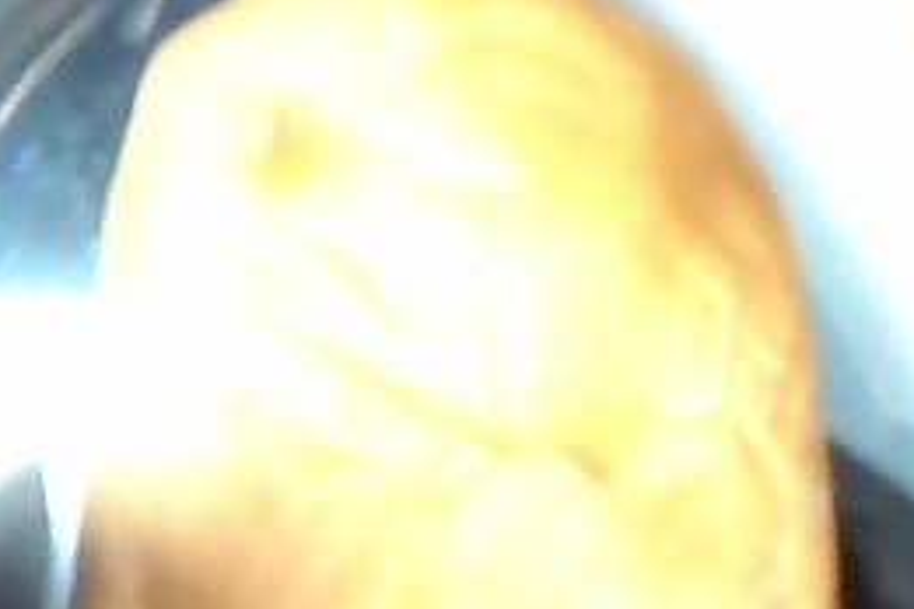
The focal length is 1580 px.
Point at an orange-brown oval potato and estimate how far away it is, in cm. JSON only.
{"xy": [460, 600], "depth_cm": 8.7}
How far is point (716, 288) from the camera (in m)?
0.095
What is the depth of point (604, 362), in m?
0.090
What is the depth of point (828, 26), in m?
0.153
